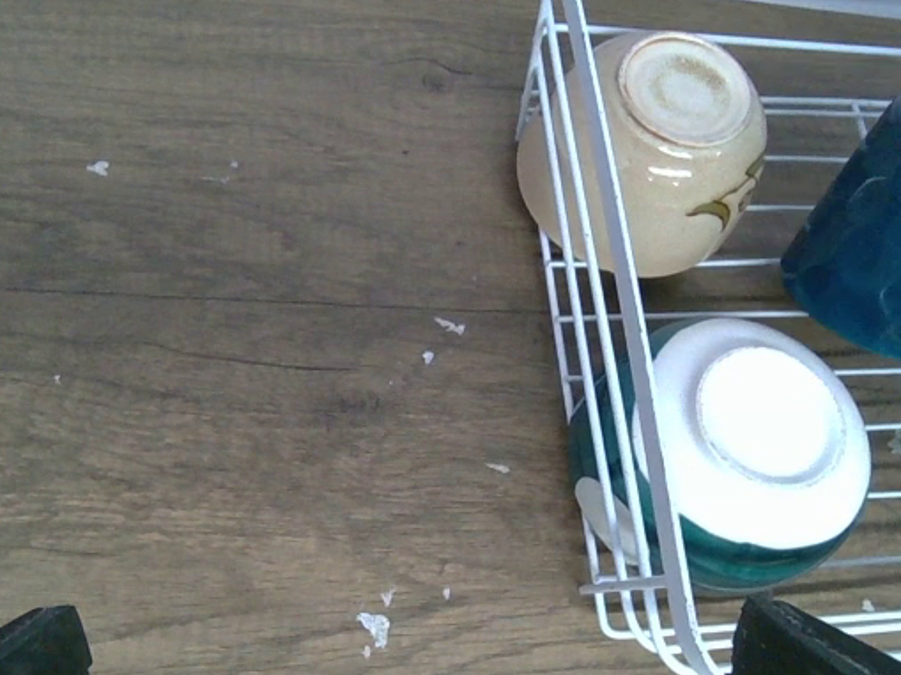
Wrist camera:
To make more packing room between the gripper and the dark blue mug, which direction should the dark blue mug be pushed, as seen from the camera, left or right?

Right.

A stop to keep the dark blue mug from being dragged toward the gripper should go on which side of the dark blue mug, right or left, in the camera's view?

Left.

